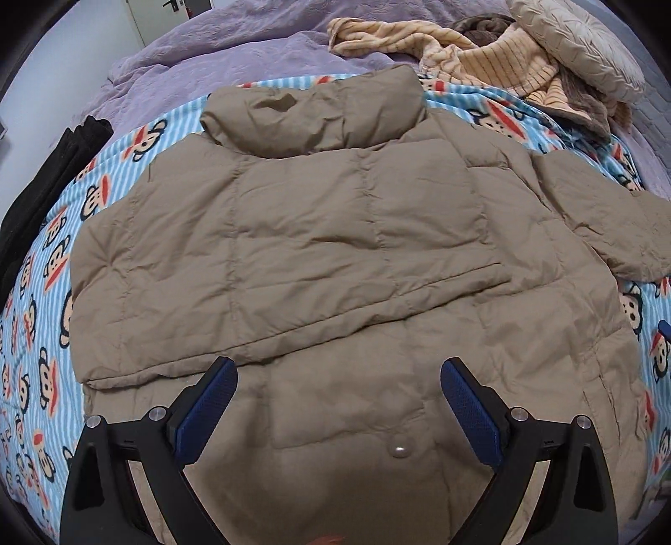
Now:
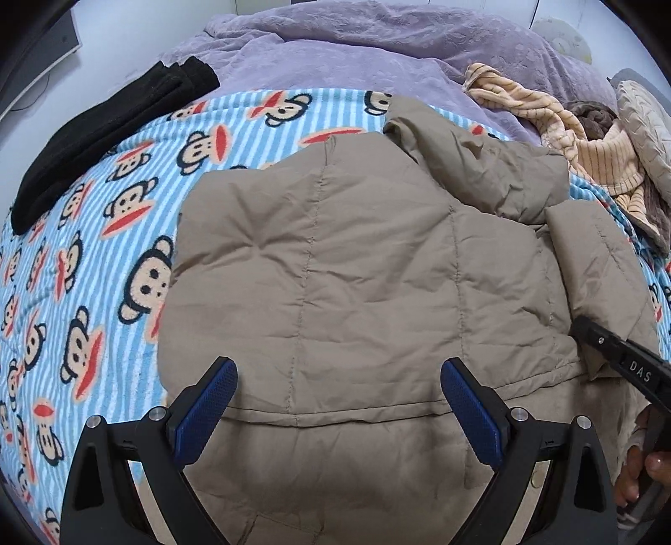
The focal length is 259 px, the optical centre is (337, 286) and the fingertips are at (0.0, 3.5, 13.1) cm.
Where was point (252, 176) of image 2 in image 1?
[99, 216]
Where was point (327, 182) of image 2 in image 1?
[137, 199]
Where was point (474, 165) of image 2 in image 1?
[267, 120]
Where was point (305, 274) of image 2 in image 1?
[128, 273]
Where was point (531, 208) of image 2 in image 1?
[357, 130]
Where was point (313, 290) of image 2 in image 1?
[130, 283]
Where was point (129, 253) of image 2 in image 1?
[59, 297]
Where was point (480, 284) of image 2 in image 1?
[256, 232]
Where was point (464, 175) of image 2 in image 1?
[258, 133]
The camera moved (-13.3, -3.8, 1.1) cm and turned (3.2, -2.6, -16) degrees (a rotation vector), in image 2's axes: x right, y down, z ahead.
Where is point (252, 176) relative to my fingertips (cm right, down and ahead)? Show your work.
Same point in image 1: (99, 216)
Lens distortion: too large to triangulate
Depth ≈ 16.6 cm
Right of the camera ≈ -6.1 cm
Down from the camera ≈ -7.9 cm
Offset = (right, down, depth) - fingertips = (-6.1, -7.9, 16.6) - (0.0, 3.5, 13.1) = (-6.1, -11.4, 3.5) cm
Is that point where the fingertips would close? no
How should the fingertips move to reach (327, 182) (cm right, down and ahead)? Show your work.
Same point in image 1: (137, 199)
Lens distortion: too large to triangulate
Depth ≈ 16.9 cm
Right of the camera ≈ -0.7 cm
Down from the camera ≈ -7.2 cm
Offset = (right, down, depth) - fingertips = (-0.7, -7.2, 16.9) - (0.0, 3.5, 13.1) = (-0.7, -10.7, 3.8) cm
Is that point where the fingertips would close? no
